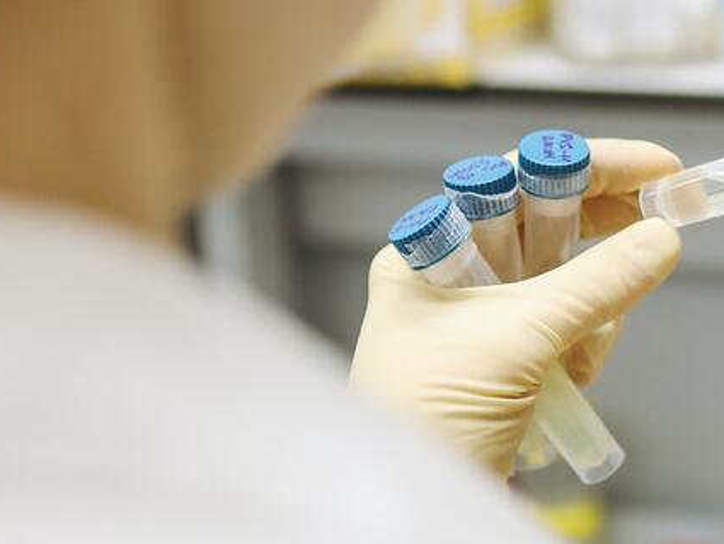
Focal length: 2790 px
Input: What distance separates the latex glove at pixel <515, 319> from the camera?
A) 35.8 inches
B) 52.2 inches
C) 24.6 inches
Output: A
